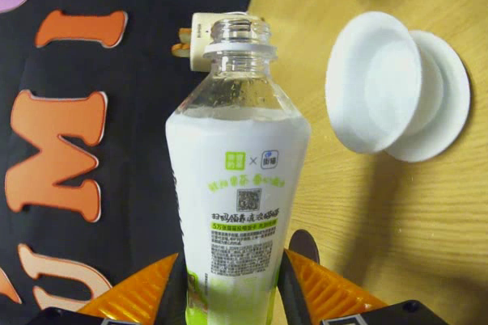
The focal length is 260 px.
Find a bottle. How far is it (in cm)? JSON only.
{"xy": [235, 127], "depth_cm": 8.0}
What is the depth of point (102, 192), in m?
0.599
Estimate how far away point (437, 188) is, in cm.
13.2
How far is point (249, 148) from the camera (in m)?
0.081
